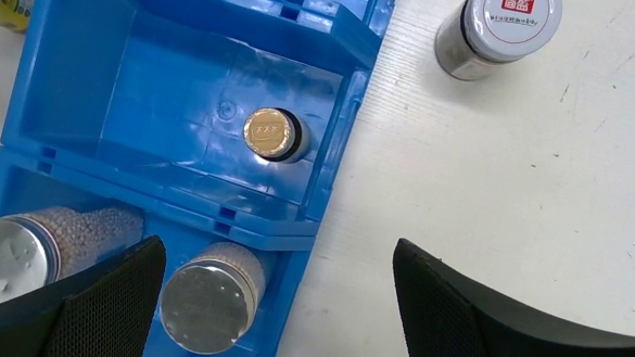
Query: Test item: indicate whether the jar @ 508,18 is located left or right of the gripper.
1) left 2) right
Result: 2
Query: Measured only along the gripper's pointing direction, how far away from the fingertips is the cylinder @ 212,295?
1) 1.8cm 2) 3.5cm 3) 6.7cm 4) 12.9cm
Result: 2
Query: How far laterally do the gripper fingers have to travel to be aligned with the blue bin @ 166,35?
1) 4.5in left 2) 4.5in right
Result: 1
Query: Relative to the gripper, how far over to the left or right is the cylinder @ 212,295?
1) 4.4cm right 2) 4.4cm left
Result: 2
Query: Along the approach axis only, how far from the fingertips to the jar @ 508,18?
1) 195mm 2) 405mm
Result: 1
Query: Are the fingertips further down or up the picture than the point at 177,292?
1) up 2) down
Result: 1
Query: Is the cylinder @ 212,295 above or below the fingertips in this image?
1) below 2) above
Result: 1
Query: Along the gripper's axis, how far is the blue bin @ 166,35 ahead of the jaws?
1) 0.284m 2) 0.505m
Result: 1
